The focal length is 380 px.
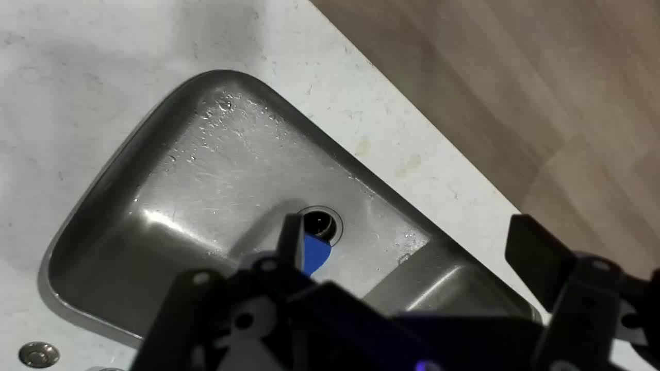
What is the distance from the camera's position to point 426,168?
1.595 ft

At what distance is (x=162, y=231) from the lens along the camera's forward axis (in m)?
0.53

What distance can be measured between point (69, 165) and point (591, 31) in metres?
1.48

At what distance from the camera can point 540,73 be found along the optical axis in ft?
4.17

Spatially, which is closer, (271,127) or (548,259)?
(548,259)

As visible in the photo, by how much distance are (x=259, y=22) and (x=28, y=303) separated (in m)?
0.43

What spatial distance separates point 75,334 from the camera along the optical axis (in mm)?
481

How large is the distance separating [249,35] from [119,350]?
1.439 ft

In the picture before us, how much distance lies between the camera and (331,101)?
423mm

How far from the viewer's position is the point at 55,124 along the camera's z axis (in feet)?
1.23

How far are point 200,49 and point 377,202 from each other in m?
0.33

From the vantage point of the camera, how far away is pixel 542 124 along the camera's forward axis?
53.22 inches

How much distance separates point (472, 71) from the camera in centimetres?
123.0

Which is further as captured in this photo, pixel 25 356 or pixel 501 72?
pixel 501 72

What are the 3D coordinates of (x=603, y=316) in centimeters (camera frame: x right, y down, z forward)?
(6.2, 3.0, 8.6)

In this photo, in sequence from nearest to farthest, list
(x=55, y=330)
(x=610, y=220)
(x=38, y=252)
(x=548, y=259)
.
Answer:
(x=548, y=259), (x=38, y=252), (x=55, y=330), (x=610, y=220)

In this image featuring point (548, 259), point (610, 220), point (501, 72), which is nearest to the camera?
point (548, 259)

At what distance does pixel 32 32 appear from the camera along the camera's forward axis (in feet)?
1.11

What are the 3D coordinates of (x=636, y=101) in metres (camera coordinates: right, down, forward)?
(1.081, -0.303, 1.353)

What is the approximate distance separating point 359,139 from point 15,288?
436 millimetres

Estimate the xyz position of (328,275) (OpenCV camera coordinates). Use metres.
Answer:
(-0.008, 0.151, 0.635)

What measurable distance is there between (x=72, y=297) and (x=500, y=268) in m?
0.59

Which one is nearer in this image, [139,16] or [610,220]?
[139,16]
